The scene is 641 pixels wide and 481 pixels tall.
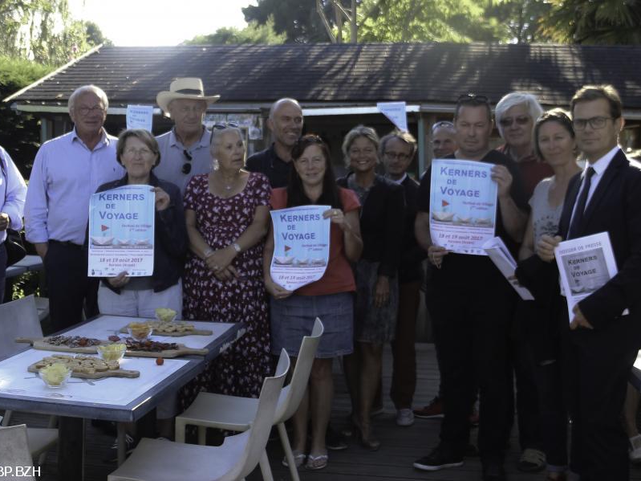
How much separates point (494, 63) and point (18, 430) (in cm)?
1035

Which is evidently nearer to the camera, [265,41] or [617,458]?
[617,458]

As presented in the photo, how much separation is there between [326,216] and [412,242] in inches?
49.3

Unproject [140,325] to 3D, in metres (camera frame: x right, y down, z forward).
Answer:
(-0.86, 0.41, 3.54)

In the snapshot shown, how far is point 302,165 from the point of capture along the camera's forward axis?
13.6 ft

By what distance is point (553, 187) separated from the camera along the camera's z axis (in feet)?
12.1

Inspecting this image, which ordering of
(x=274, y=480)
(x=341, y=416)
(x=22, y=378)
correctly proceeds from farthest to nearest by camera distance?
(x=341, y=416), (x=274, y=480), (x=22, y=378)

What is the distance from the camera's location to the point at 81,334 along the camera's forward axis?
3.61 metres

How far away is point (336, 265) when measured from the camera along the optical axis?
422 centimetres

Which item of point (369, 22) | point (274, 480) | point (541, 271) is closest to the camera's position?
point (541, 271)

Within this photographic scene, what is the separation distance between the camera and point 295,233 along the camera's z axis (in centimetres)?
401

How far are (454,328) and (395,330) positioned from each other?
3.75ft

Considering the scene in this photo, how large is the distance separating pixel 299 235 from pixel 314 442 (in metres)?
1.23

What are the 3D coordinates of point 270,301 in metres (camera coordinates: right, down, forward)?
(-0.29, 0.35, 4.30)

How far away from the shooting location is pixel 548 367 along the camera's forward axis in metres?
3.60

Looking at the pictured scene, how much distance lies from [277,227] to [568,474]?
1939mm

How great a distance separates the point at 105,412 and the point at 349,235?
6.36 ft

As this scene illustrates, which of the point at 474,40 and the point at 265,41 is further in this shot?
the point at 265,41

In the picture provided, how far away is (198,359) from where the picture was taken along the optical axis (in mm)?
3241

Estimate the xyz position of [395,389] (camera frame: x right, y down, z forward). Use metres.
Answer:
(0.52, 1.03, 5.22)

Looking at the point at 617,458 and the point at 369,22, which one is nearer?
the point at 617,458

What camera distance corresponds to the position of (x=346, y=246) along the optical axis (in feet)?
13.8

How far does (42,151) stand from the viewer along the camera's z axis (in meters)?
4.56
